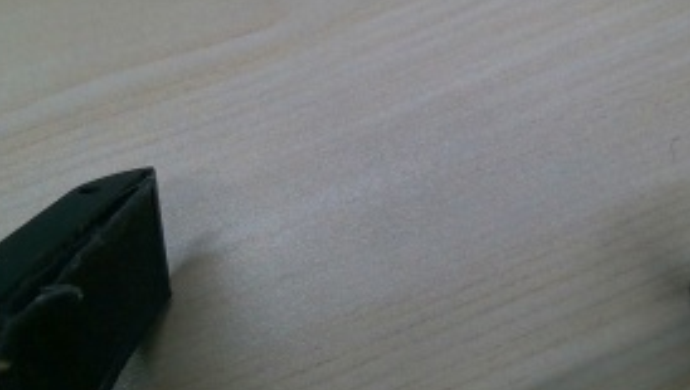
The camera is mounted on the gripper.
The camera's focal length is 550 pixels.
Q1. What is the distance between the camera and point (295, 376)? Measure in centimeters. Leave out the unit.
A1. 9.7

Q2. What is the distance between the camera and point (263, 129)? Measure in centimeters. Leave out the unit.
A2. 11.6

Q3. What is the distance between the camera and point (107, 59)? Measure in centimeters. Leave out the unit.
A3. 12.6

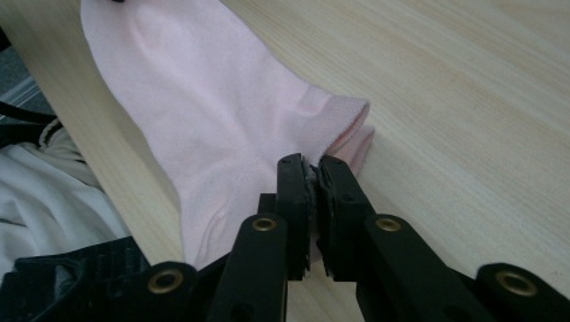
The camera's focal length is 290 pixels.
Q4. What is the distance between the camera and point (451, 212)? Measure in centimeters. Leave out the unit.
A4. 13.5

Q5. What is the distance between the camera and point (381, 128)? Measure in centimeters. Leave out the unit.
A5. 15.5

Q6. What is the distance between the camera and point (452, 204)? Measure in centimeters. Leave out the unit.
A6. 13.6

